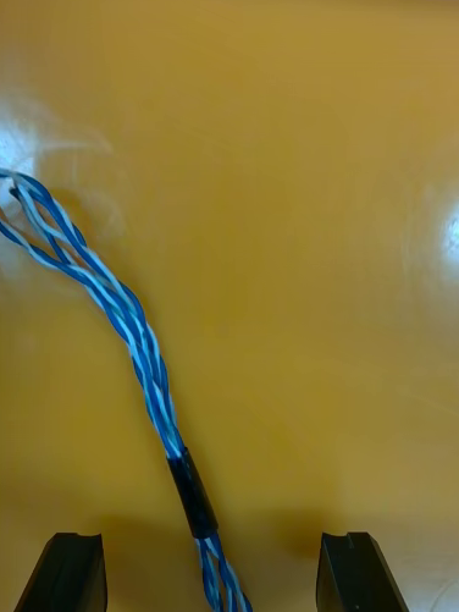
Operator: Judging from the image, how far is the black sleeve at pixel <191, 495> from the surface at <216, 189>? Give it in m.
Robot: Around 0.065 m.
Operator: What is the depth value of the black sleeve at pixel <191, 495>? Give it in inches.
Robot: The black sleeve at pixel <191, 495> sits about 4.0 in away.
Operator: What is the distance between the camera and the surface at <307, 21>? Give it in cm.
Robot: That's 9.6 cm.
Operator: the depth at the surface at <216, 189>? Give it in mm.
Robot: It's about 99 mm away.
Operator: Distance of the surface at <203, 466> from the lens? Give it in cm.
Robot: It's roughly 10.6 cm from the lens.
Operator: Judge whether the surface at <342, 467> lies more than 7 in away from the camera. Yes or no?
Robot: No
